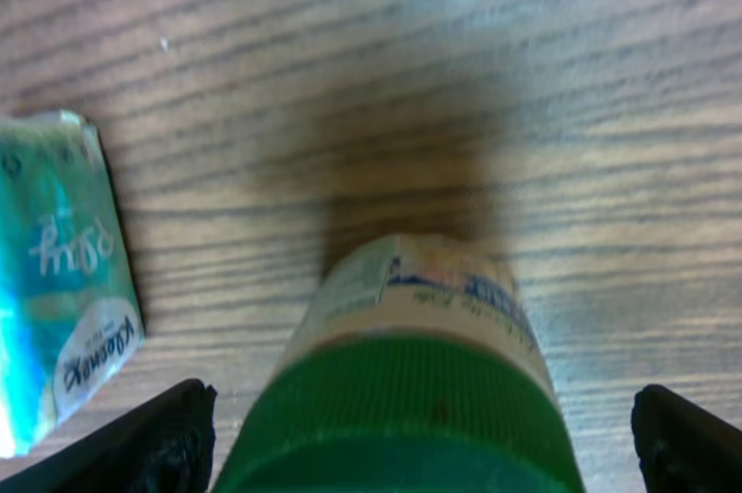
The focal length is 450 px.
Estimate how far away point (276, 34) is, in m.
0.120
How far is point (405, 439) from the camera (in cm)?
6.2
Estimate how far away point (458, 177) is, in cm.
13.3
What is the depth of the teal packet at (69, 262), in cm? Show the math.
Actual size ≈ 8.0 cm
Opposite edges: (69, 112), (69, 415)
Size in pixels = 415 − 112 = 303 px
Depth = focal length × actual size / size in pixels = 450 × 8.0 / 303 = 11.9 cm
